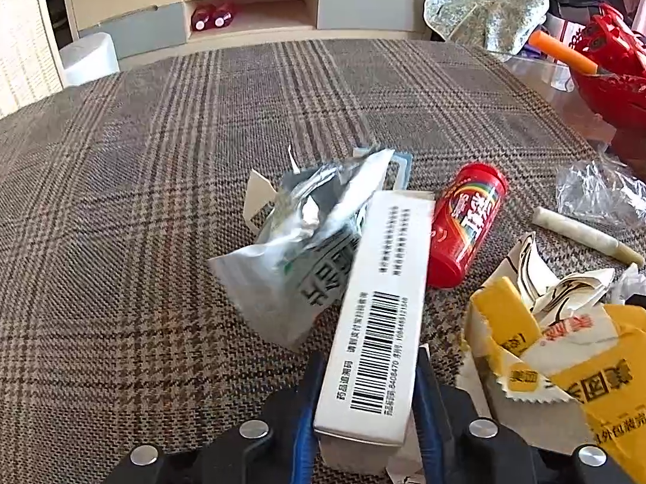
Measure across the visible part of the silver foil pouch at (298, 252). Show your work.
Real span ≈ 9.4 cm
Edge pixels: (242, 317), (391, 149)
Span in the image = √((391 - 242)² + (317 - 149)²) = 225 px
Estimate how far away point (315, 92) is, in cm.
30.7
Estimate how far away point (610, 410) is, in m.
0.10
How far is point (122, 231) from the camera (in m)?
0.20
